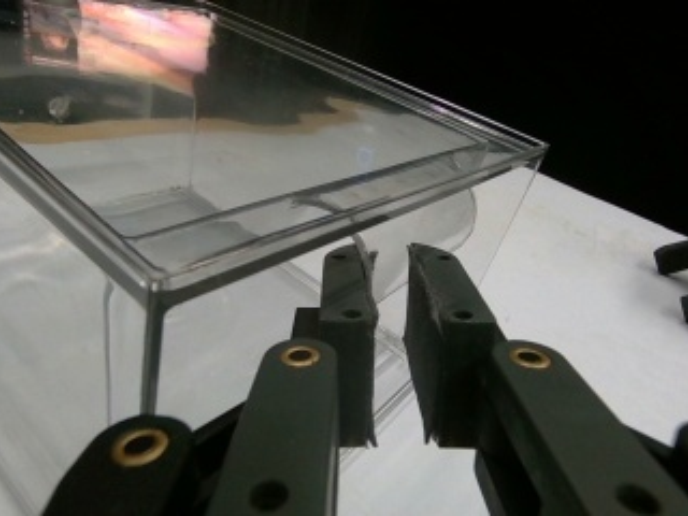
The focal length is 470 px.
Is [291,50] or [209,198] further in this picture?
[209,198]

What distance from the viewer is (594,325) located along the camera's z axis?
0.984 feet

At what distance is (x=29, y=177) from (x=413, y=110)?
0.15 m

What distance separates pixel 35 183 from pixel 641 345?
334 mm

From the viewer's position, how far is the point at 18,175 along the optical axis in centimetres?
6.5

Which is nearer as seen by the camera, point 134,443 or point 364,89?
point 134,443

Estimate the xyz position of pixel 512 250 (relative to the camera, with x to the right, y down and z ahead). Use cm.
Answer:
(13.1, -0.6, 36.4)

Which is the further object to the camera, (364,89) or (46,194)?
(364,89)

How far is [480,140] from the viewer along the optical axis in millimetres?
173

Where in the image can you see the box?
(207, 170)

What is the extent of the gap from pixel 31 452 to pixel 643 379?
0.29 metres

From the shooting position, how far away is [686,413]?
24.7 cm

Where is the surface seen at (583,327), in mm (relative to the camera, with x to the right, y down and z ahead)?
(151, 44, 294)

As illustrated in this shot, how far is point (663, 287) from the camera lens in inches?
15.14

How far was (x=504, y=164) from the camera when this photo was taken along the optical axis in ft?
0.42

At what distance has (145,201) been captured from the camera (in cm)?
27.9

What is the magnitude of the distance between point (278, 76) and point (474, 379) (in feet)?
0.64

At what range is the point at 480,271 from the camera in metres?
0.19
